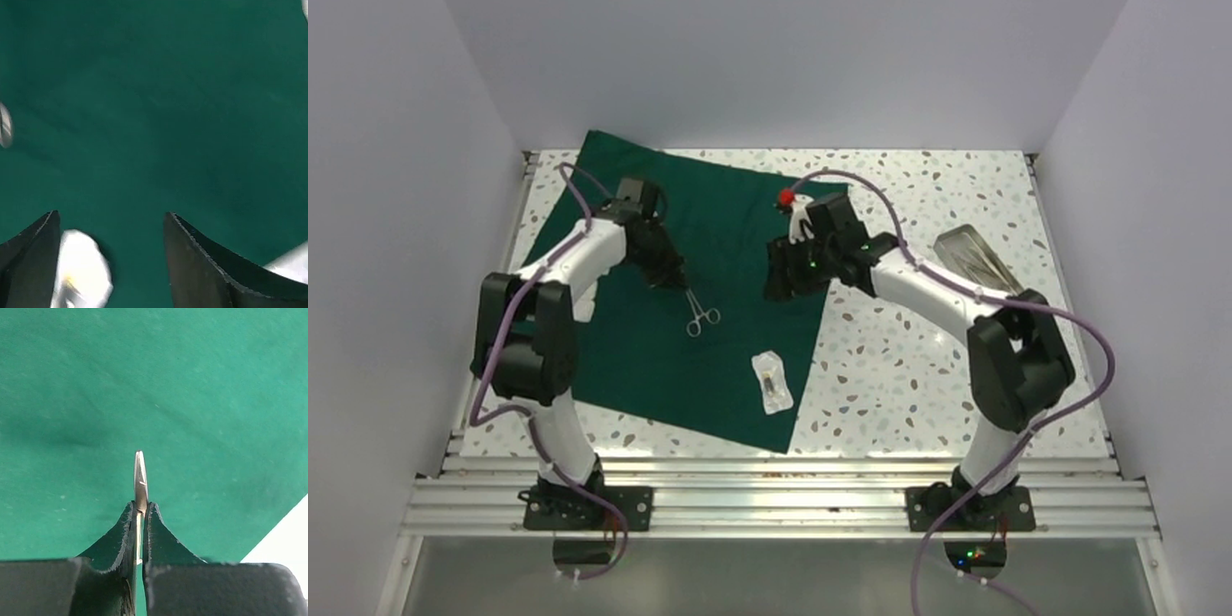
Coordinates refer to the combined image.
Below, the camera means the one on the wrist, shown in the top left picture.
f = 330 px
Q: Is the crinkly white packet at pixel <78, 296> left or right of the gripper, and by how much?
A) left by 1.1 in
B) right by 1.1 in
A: A
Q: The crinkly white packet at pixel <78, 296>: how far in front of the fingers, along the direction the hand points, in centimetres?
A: 2.1 cm
